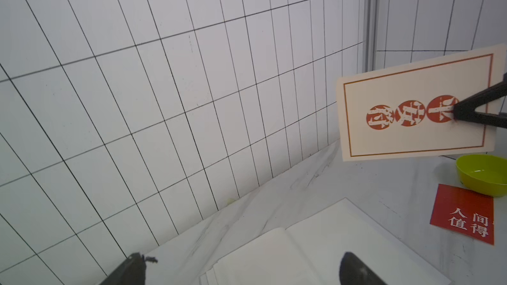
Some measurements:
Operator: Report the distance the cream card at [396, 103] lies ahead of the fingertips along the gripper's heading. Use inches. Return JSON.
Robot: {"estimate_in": 6.2}
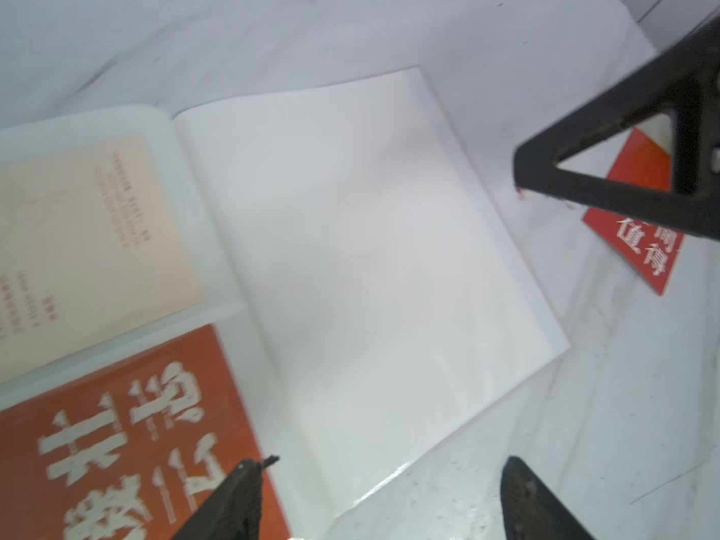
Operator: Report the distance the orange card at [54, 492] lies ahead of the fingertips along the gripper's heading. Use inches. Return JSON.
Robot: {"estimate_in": 0.8}
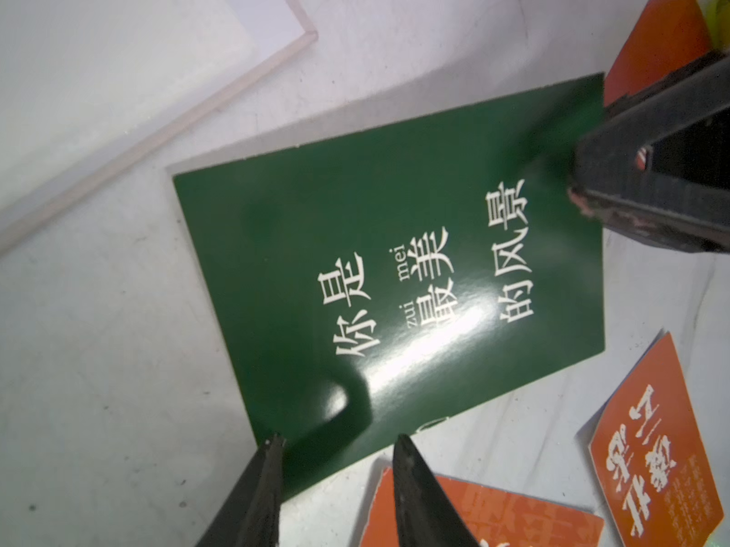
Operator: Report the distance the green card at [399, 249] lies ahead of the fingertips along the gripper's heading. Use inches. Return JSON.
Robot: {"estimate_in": 1.3}
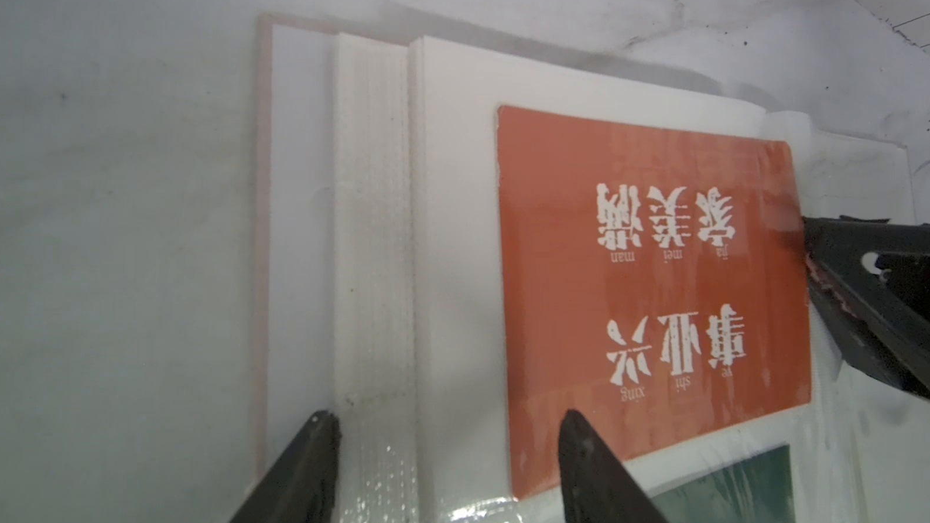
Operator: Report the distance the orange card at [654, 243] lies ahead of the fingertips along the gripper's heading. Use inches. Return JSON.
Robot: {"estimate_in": 2.0}
